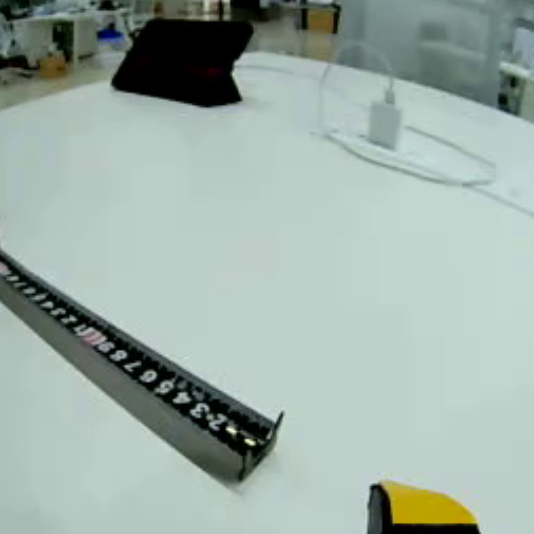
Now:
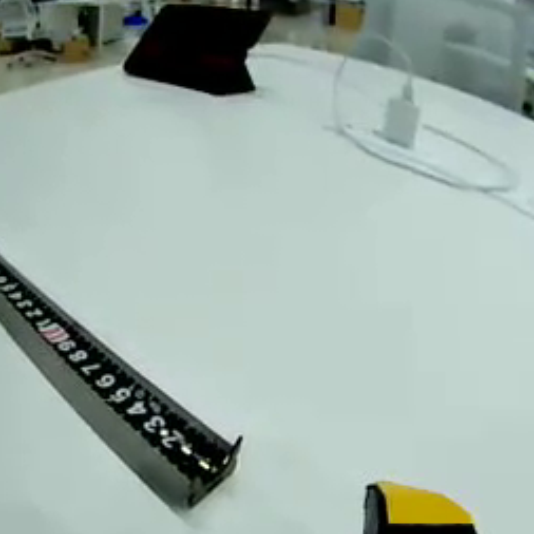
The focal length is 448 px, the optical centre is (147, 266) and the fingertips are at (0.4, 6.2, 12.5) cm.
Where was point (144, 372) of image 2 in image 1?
[183, 365]
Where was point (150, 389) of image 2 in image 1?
[192, 380]
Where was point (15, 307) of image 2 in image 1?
[50, 314]
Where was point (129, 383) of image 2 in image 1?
[171, 376]
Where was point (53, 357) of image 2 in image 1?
[95, 358]
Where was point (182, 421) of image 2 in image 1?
[225, 405]
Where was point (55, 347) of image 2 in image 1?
[96, 349]
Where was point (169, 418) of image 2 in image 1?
[213, 404]
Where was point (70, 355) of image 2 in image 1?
[111, 355]
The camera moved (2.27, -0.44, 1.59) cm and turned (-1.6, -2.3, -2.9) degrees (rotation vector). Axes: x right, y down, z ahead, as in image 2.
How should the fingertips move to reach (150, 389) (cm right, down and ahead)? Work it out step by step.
In image 1: (192, 380)
Lens distortion: small
Without the rotation = (192, 380) rotated by (1.6, 2.3, 2.9) degrees = (204, 370)
Disparity in x = 204 - 150 = 54 px
Pixels from centre = 204 - 147 = 57 px
Depth = (focal length · move right - pixels from centre · move ahead) / disparity = (448 · 2.27 - 57 · 1.59) / 54 = (1016.96 - 90.63) / 54 = 926.33 / 54 = 17.2 cm
Right of the camera = (x - centre x) · depth / focal length = (150 - 147) · 17.2 / 448 = 0.1 cm
Down from the camera = (y - centre y) · depth / focal length = (389 - 266) · 17.2 / 448 = 4.7 cm
Offset = (right, down, depth) - fingertips = (0.1, 4.7, 17.2) - (0.4, 6.2, 12.5) = (-0.3, -1.5, 4.7) cm
Between the fingers? no
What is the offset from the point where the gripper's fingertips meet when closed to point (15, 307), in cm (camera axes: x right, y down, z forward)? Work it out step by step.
In image 1: (50, 314)
Lens distortion: small
Without the rotation = (50, 314) rotated by (1.6, 2.3, 2.9) degrees = (67, 297)
Disparity in x = 67 - 15 = 52 px
Pixels from centre = 67 - 147 = -80 px
Depth = (focal length · move right - pixels from centre · move ahead) / disparity = (448 · 2.27 - (-80) · 1.59) / 52 = (1016.96 - (-127.2)) / 52 = 1144.16 / 52 = 22.0 cm
Right of the camera ≈ -6.7 cm
Down from the camera ≈ 2.1 cm
Offset = (right, down, depth) - fingertips = (-6.7, 2.1, 22.0) - (0.4, 6.2, 12.5) = (-7.1, -4.1, 9.5) cm
Between the fingers? no
